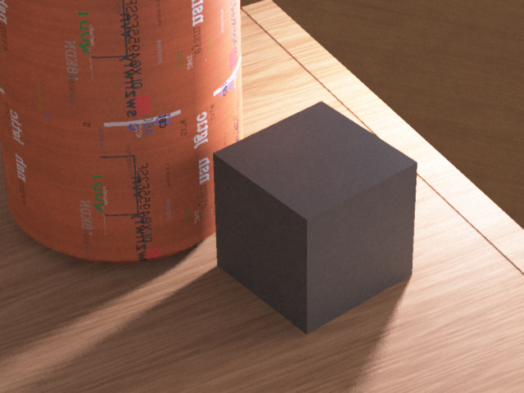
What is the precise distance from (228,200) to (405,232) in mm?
63

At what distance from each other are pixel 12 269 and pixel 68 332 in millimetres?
42

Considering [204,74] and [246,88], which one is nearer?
[204,74]

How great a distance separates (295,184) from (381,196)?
0.030m

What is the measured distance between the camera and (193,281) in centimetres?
62.0

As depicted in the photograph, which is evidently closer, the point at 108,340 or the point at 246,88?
the point at 108,340

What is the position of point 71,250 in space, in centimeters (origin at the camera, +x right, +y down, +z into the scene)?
(-6.8, 1.9, 62.1)

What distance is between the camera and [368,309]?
1.988ft

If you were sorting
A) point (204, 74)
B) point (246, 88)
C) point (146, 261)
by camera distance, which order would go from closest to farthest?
point (204, 74) → point (146, 261) → point (246, 88)

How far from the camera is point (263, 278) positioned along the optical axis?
604mm

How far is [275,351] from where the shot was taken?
1.933 ft

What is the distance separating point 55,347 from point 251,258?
7.4cm

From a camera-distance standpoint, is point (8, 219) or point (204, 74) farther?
point (8, 219)

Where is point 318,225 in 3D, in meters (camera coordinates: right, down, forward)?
(0.018, 0.010, 0.571)

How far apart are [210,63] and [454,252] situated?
117 millimetres

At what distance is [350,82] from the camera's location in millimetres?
721

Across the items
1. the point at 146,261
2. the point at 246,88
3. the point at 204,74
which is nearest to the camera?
the point at 204,74

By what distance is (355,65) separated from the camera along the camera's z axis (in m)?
3.496

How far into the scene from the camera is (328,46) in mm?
3554

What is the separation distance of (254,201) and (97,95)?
2.50 inches

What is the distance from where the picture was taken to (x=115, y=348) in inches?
23.30

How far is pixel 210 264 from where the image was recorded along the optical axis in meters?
0.627

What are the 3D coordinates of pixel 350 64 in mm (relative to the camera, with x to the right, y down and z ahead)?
(177, -266, 3498)
